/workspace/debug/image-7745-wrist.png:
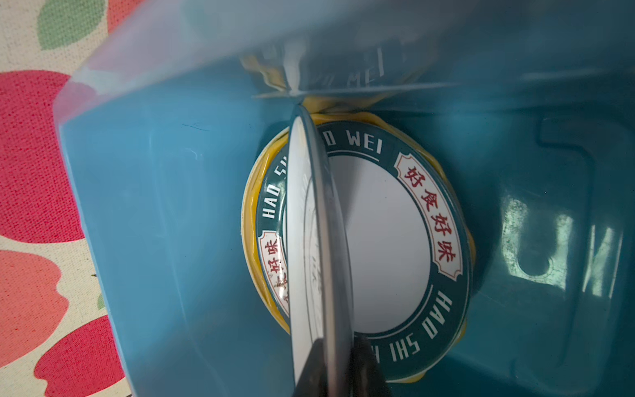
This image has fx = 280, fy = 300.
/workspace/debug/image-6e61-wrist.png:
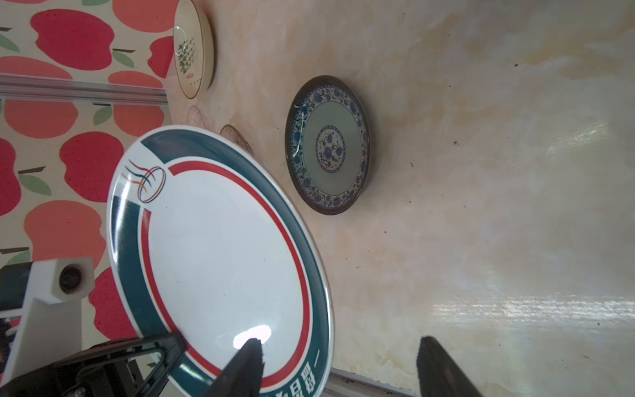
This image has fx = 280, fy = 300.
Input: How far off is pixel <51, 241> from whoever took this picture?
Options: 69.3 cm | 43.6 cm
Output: 69.3 cm
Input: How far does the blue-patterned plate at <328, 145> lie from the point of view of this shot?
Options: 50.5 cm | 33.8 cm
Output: 33.8 cm
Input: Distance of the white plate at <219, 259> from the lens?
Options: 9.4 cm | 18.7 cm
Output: 18.7 cm
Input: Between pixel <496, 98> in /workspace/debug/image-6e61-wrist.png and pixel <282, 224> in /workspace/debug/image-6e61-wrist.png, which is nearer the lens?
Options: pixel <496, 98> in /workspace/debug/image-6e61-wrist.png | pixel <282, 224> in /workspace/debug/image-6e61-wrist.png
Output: pixel <282, 224> in /workspace/debug/image-6e61-wrist.png
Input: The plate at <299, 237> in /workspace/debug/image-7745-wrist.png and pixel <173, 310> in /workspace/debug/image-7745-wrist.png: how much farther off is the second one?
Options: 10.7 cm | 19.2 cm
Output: 10.7 cm
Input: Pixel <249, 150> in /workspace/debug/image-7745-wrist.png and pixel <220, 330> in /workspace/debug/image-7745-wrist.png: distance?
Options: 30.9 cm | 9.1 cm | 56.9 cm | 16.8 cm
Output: 16.8 cm
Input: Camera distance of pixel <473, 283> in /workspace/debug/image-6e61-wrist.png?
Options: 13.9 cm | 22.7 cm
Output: 22.7 cm
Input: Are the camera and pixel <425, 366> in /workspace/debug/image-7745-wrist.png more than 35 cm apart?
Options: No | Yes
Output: No
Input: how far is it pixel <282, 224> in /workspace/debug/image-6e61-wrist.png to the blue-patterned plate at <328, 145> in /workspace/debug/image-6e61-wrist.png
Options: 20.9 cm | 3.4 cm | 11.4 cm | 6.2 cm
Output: 20.9 cm
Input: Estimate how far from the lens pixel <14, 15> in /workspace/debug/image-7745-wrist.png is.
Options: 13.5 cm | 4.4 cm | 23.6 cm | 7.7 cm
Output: 23.6 cm
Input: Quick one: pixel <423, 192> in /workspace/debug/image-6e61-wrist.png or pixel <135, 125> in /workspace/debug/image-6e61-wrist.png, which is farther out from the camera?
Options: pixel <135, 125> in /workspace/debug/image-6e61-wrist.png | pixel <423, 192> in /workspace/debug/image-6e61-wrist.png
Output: pixel <135, 125> in /workspace/debug/image-6e61-wrist.png
